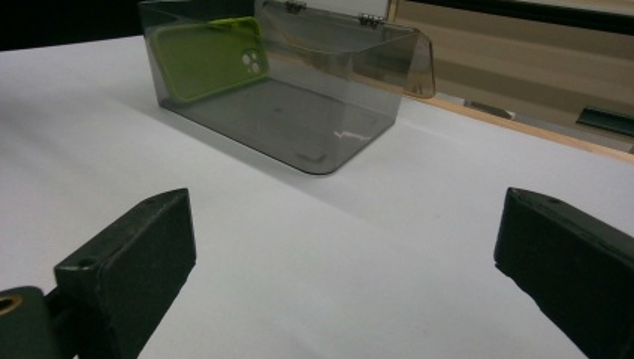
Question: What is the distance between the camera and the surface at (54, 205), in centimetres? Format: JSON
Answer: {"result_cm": 21.3}

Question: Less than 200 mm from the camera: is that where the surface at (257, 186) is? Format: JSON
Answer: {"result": false}

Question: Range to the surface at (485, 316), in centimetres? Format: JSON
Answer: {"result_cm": 17.3}

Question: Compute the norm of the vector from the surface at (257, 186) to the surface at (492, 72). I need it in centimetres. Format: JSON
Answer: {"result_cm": 134.2}

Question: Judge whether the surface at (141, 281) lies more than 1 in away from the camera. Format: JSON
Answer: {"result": true}

